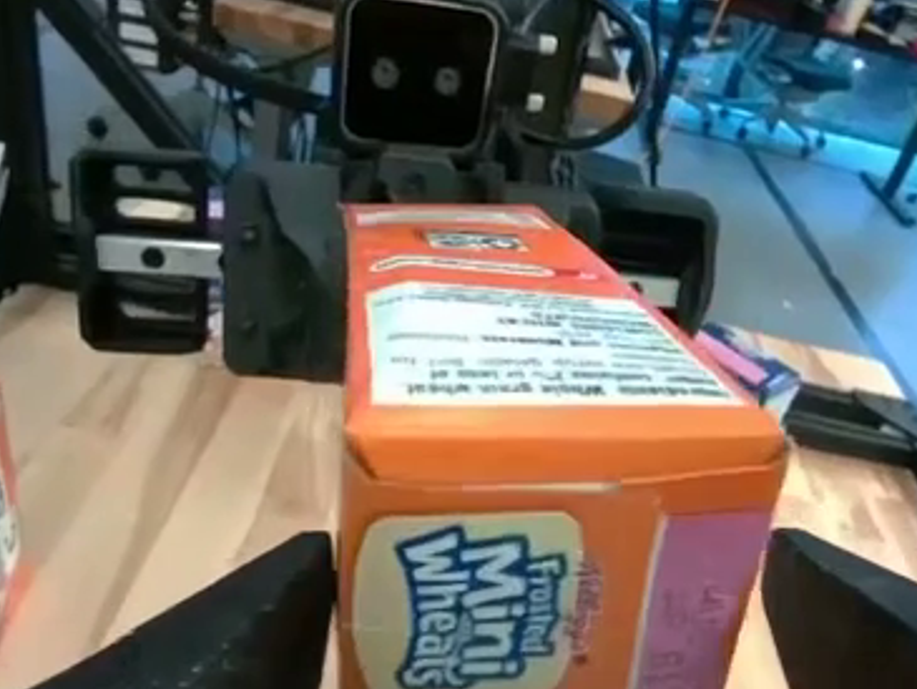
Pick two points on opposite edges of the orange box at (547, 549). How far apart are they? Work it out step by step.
Physical size ≈ 4.6 cm
Opposite edges: (340, 549), (759, 549)
Size in the image = 759 - 340 = 419 px
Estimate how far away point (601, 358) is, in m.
0.097
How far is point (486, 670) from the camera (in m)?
0.093
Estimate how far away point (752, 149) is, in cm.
465.7
